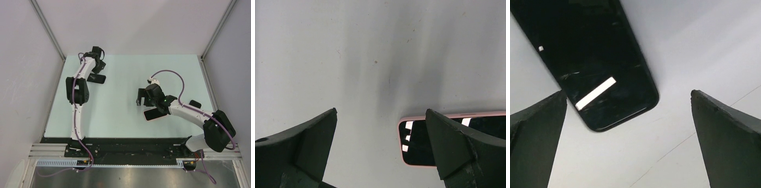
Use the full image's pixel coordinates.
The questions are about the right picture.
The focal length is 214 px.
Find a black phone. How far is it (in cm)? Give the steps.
Pixel: (576, 36)
Endpoints: (541, 58), (626, 17)
Apparent span = √((626 - 541)² + (58 - 17)²) = 94 px
Actual span ≈ 7.6 cm
Depth = focal length × actual span / apparent span = 214 × 7.6 / 94 = 17.3 cm
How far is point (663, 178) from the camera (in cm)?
25.8
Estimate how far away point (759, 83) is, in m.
0.224
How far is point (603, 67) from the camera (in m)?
0.184
